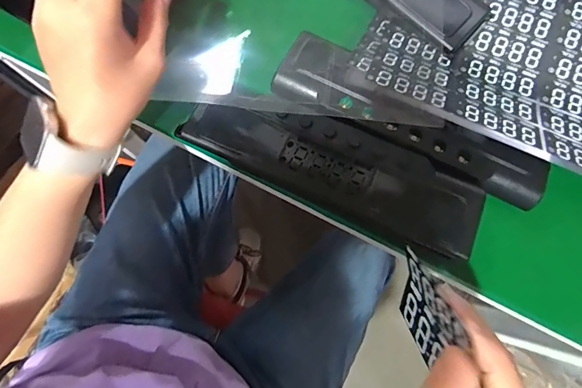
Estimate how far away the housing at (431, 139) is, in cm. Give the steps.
Opposite edges: (281, 60), (545, 183)
Real span ~ 24.9 cm
Apparent span = sqrt((545 - 281)**2 + (183 - 60)**2) = 291 px
Focal length ~ 380 px
Distance = focal length * real span / apparent span = 380 * 24.9 / 291 = 32.5 cm
